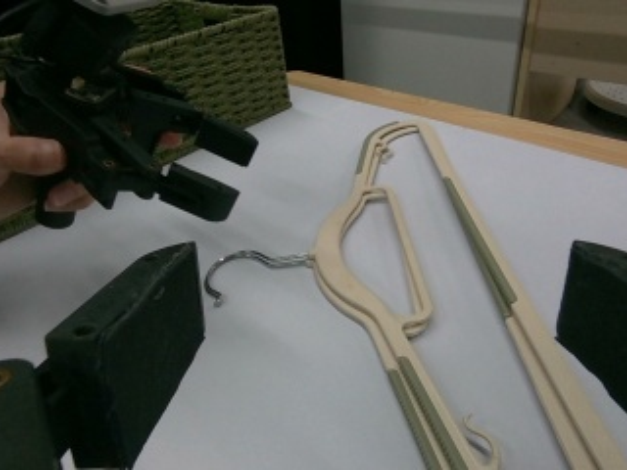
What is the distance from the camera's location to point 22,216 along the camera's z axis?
407 mm

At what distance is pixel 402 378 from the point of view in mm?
229

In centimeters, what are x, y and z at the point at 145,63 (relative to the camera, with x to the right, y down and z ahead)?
(-16.4, -16.9, 42.8)

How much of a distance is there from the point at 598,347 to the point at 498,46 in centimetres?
154.0

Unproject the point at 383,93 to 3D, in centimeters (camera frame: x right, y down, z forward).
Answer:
(10.4, -21.0, 62.2)

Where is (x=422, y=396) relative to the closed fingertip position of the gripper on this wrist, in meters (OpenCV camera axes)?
(0.039, 0.077, 0.103)

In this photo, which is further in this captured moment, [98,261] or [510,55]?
[510,55]

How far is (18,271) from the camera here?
365 millimetres

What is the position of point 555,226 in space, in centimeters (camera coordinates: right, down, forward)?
(18.5, -0.7, 31.2)

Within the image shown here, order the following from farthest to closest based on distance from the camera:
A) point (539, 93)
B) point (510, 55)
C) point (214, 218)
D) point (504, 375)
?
point (539, 93) → point (510, 55) → point (214, 218) → point (504, 375)

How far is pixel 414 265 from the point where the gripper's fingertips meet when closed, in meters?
0.192

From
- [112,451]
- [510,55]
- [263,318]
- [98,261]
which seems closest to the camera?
[112,451]

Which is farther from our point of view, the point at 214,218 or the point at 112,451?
the point at 214,218

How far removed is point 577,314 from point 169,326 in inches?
3.26

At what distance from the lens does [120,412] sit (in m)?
0.066

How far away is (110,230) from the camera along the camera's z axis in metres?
0.395

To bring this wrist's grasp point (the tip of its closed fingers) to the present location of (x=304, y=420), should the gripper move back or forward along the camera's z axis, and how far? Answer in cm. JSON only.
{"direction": "forward", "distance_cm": 11.2}

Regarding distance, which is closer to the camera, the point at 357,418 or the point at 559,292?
the point at 357,418

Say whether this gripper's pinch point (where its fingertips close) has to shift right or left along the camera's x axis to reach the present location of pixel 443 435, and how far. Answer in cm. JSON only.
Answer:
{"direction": "right", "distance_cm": 4.5}

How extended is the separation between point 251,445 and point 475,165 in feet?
1.016

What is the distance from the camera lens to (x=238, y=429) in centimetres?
22.5

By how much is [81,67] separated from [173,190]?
0.090m

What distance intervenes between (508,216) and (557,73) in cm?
127.5

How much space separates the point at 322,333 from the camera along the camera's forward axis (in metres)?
0.267

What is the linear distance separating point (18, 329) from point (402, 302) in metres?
0.267

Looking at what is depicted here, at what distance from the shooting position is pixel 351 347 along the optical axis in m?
0.255

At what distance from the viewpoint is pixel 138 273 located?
8.1 cm
